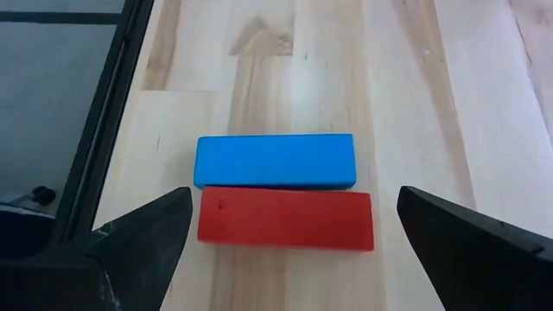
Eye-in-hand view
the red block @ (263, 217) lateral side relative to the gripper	left
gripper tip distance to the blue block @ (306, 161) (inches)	1.0
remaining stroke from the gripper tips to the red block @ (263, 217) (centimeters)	1.0
